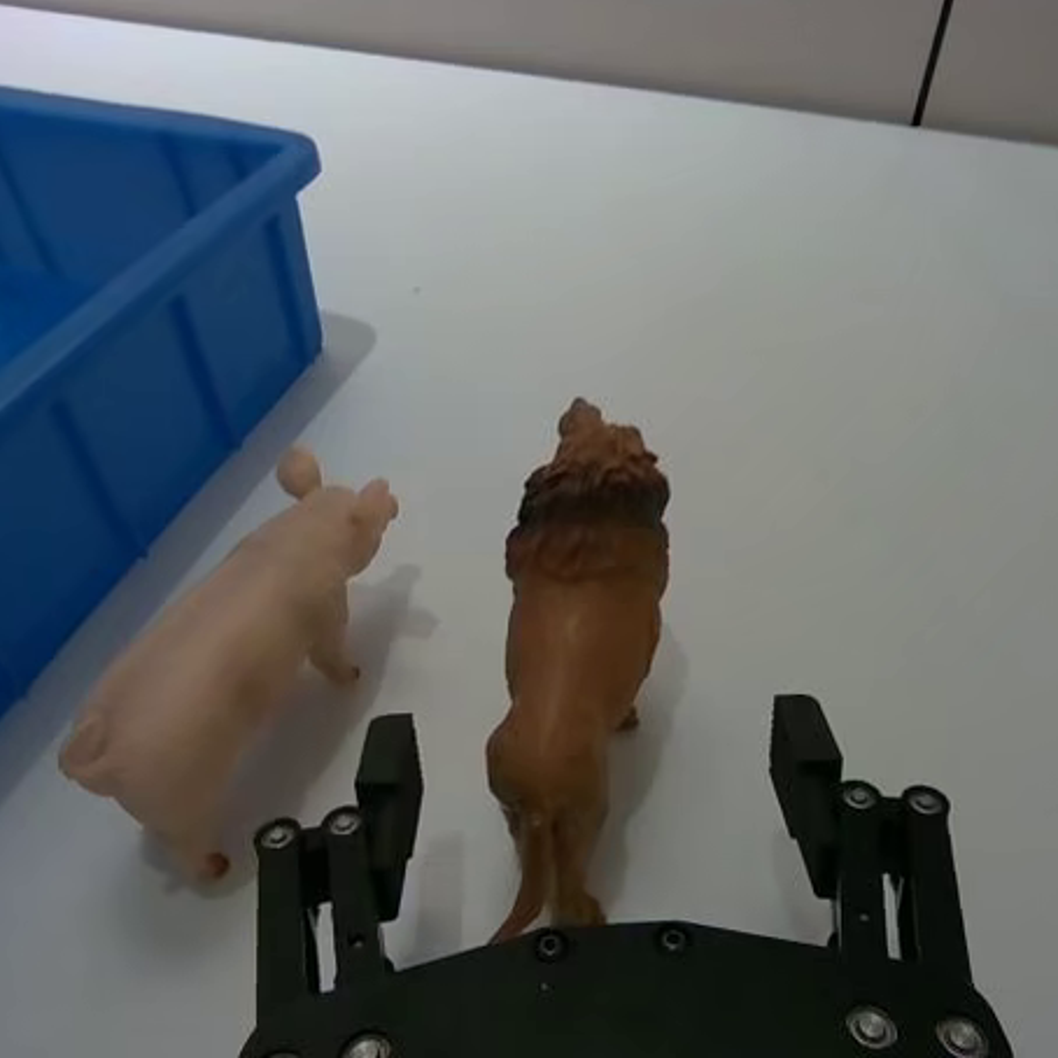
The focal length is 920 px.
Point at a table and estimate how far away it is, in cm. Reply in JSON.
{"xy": [1040, 360], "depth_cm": 32.3}
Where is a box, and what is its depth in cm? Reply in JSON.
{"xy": [110, 418], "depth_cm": 22.6}
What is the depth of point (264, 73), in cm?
50.5
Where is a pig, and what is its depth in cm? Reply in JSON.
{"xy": [236, 651], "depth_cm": 17.7}
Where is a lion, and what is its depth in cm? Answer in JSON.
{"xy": [579, 642], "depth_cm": 17.1}
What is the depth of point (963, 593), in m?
0.249
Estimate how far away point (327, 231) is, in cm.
38.4
